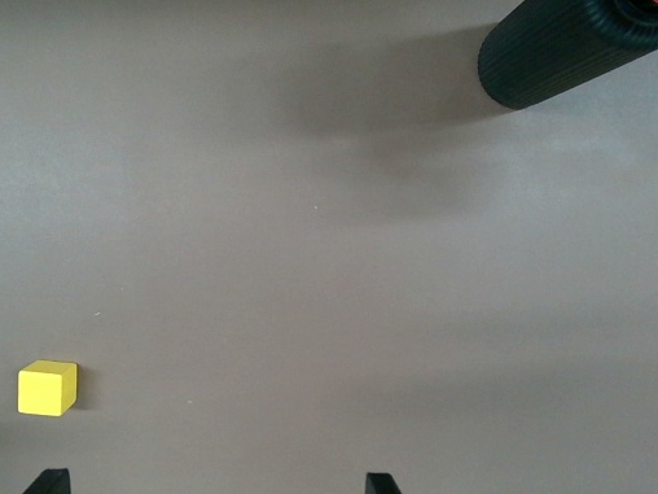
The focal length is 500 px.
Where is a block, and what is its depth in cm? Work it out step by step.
Location: (47, 381)
Opposite edges: (18, 388), (75, 388)
Size in the image = 75 - 18 = 57 px
Actual size: about 6.2 cm
Depth = focal length * actual size / size in the image = 500 * 6.2 / 57 = 54.4 cm
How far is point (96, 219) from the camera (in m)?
0.579
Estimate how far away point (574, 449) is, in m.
0.609
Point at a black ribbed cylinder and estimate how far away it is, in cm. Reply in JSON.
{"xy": [565, 38], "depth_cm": 38.9}
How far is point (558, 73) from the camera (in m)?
0.428
